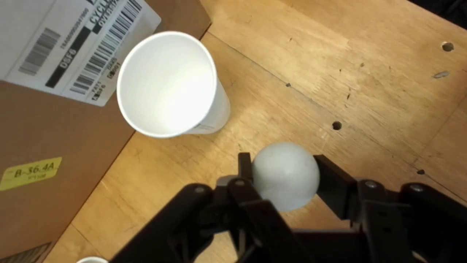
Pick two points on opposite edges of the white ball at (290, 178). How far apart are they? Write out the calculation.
True size: about 3.8 cm
Opposite edges: (258, 153), (312, 196)
Size in pixels = sqrt((312 - 258)^2 + (196 - 153)^2) = 69 px
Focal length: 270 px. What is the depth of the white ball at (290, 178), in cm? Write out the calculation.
Distance = focal length * true size / size in pixels = 270 * 3.8 / 69 = 14.9 cm
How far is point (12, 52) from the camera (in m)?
0.16
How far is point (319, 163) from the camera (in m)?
0.16
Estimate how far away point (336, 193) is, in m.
0.14
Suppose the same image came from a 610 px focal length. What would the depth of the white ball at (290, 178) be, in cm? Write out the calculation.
Distance = focal length * true size / size in pixels = 610 * 3.8 / 69 = 33.6 cm
